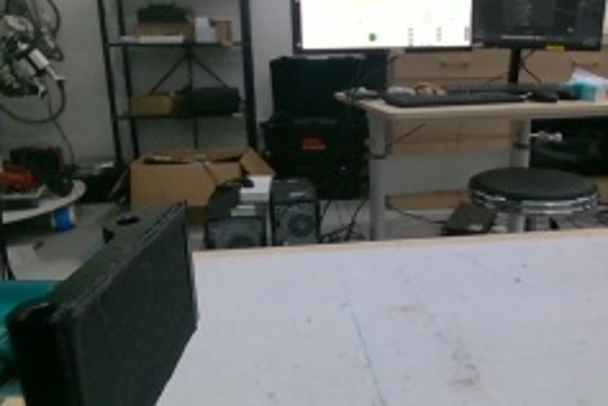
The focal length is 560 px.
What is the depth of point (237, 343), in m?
0.360
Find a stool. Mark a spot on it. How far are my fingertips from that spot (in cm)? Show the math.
Where the fingertips would meet: pixel (412, 234), depth ≈ 11.2 cm
Stool: pixel (529, 194), depth ≈ 129.1 cm
Forward = object depth − fingertip depth = 129.1 − 11.2 = 117.9 cm
Right of the fingertips ≈ 38.5 cm
Down from the fingertips ≈ -2.4 cm
Distance = √(forward² + right² + down²) = √(117.9² + 38.5² + (-2.4)²) = 124.1 cm
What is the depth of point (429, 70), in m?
2.645
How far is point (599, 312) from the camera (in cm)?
39.9
